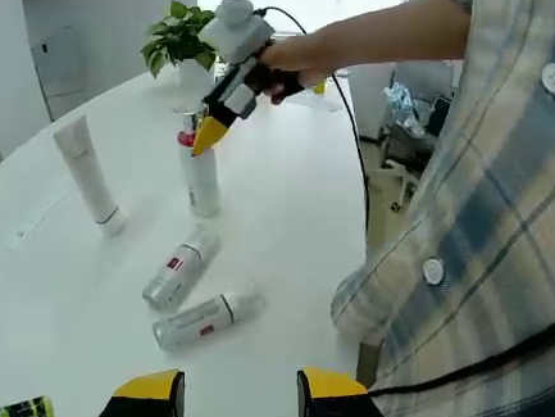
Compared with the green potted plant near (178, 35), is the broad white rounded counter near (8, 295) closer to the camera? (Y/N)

Y

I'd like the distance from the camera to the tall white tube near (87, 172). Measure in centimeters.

About 28.6cm

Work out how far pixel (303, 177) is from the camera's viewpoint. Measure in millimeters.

About 490mm

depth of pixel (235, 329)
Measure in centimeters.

About 26.5cm

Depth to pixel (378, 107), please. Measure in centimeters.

About 209.2cm

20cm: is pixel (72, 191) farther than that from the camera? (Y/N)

Y

